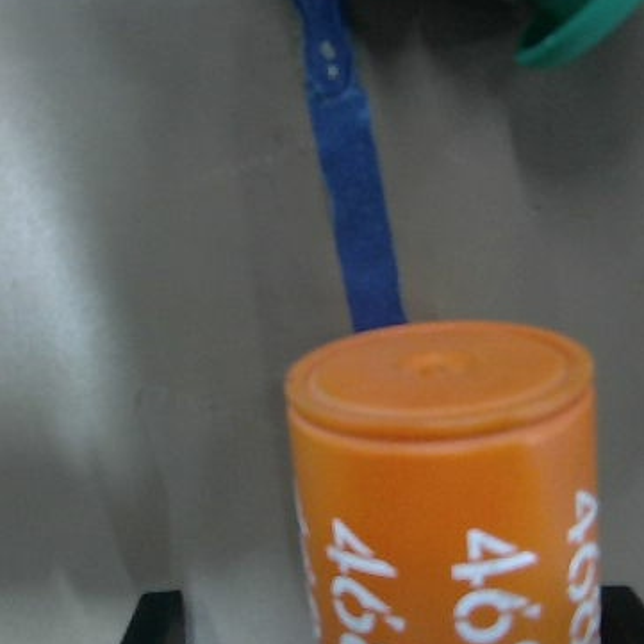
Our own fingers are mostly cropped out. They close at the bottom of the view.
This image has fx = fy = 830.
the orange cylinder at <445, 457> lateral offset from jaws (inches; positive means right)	0.2
